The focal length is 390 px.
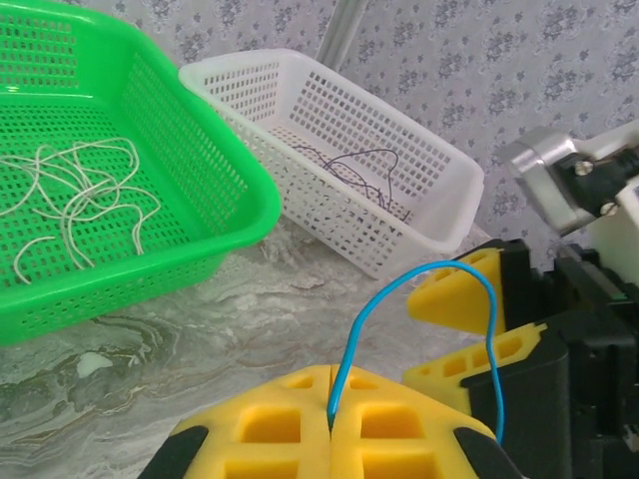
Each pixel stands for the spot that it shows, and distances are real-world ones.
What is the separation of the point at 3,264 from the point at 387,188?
467 mm

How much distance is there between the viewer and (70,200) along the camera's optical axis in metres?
0.361

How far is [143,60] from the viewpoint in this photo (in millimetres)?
433

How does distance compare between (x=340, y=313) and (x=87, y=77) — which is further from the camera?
(x=87, y=77)

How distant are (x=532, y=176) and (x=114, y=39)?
47.6 cm

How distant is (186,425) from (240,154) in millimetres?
318

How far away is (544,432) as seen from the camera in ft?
0.459

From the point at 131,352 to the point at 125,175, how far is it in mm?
202

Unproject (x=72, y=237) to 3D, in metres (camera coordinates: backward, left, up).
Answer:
(-0.330, 0.214, 0.003)

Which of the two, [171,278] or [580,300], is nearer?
[580,300]

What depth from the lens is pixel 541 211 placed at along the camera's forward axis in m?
0.155

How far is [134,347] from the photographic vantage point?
11.72 inches

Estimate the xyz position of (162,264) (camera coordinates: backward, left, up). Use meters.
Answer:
(-0.245, 0.102, -0.016)

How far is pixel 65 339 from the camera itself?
11.10 inches

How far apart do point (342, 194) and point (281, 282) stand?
0.111 metres

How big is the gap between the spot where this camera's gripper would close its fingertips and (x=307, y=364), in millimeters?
265

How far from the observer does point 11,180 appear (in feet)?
1.153

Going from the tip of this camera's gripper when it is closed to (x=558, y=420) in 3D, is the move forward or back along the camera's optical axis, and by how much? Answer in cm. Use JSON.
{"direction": "forward", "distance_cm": 4.4}

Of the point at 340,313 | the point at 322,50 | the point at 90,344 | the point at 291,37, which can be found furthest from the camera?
the point at 322,50

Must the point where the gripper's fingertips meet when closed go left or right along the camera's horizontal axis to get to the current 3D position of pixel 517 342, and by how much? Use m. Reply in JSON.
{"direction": "right", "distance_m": 0.074}

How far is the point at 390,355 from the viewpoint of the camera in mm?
390

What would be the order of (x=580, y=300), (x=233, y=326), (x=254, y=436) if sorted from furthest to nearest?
(x=233, y=326)
(x=580, y=300)
(x=254, y=436)

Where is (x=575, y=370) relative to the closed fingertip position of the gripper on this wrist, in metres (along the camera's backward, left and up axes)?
(-0.044, -0.087, -0.011)

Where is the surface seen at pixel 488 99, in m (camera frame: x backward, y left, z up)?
(-0.662, -0.280, 0.240)

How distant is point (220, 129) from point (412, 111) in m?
0.497

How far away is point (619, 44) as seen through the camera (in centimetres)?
53.3

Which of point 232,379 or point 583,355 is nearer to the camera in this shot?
point 583,355
